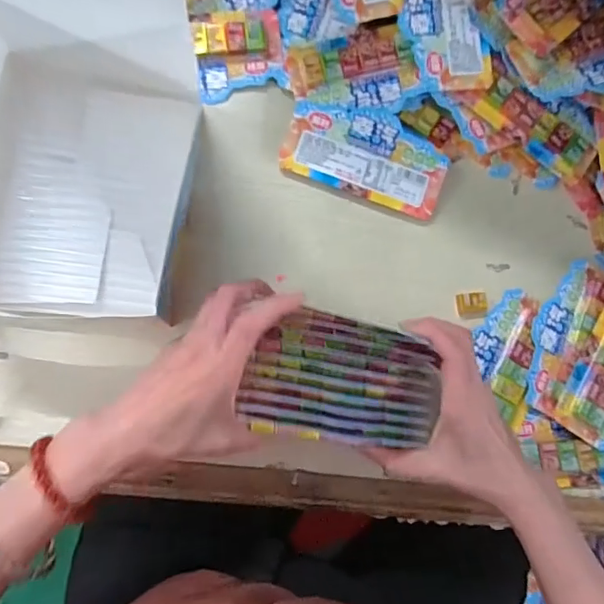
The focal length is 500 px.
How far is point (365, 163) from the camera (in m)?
0.448
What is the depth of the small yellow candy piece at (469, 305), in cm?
45.3
